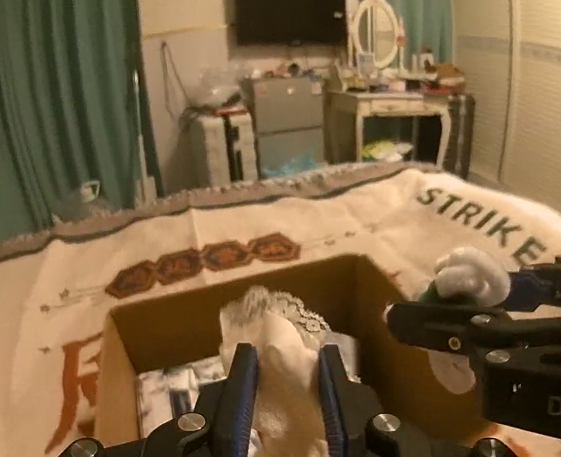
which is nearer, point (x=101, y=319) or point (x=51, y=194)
point (x=101, y=319)
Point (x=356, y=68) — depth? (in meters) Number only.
2.08
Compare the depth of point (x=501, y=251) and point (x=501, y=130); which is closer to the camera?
point (x=501, y=251)
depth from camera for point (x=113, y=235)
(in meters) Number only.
0.52
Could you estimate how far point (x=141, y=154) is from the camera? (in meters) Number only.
1.96
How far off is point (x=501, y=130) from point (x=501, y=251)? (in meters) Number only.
2.27
